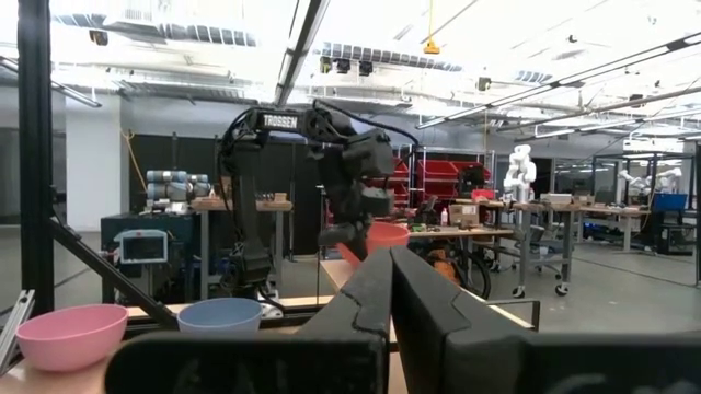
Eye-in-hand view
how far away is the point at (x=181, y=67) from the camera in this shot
4.39 m
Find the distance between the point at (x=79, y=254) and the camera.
0.64 m
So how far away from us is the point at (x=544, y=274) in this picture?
4.19 m
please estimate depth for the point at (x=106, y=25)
3.50 m
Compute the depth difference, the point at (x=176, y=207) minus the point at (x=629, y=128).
-2.75 m
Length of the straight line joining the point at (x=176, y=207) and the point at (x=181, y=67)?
2.65 m
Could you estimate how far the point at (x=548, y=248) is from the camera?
3.95 m
